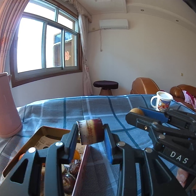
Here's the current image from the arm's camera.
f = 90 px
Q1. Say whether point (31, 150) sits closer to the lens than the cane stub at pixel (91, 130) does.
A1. Yes

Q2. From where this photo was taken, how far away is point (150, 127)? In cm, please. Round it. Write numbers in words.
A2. Nine centimetres

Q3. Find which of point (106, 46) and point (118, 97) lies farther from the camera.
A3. Point (106, 46)

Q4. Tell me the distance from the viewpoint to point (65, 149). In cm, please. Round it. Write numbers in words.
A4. Seven centimetres

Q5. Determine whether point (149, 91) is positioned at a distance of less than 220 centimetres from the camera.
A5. Yes

